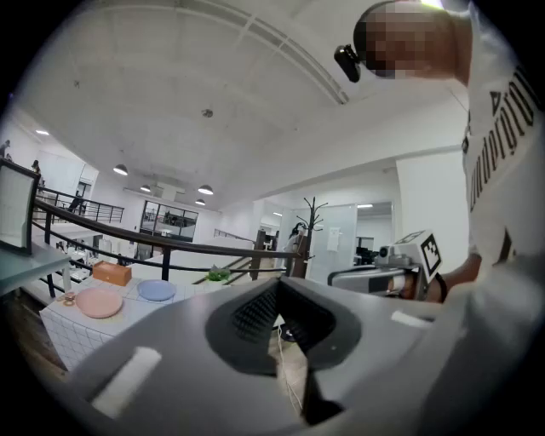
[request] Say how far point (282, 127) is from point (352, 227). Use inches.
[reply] Point (352, 227) lies at a distance from point (282, 127) of about 119.4in.
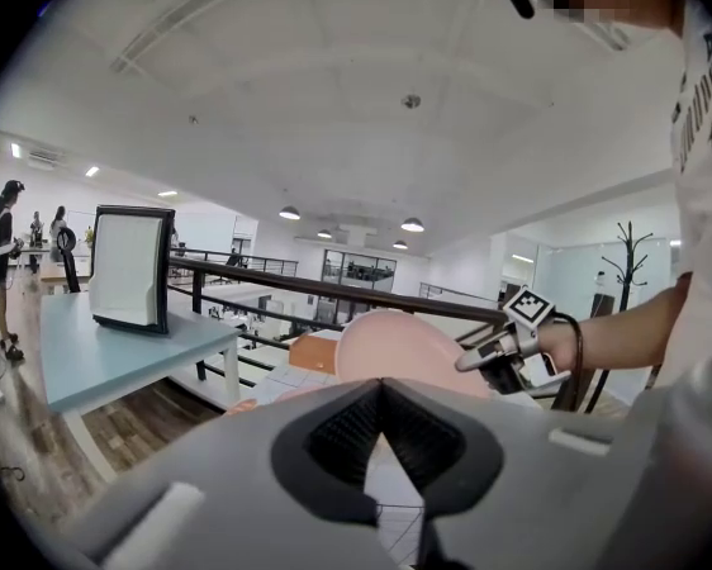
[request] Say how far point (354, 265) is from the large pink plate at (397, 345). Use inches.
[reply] The large pink plate at (397, 345) lies at a distance from point (354, 265) of about 291.1in.
